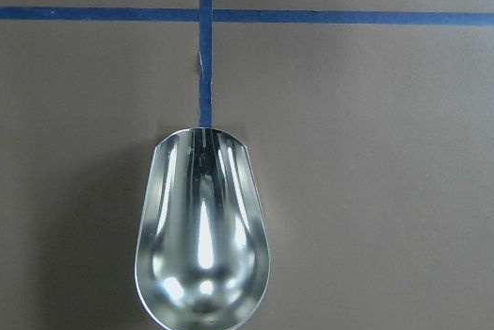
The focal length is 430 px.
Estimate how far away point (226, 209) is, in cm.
32.6
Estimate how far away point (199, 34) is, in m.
0.343
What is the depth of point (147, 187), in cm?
34.4
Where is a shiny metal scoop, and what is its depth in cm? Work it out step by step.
Pixel: (202, 260)
Edge pixels: (139, 232), (264, 232)
Apparent size = 264 − 139 = 125 px
Physical size ≈ 9.2 cm
Distance = focal length × physical size ÷ apparent size = 430 × 9.2 ÷ 125 = 31.6 cm
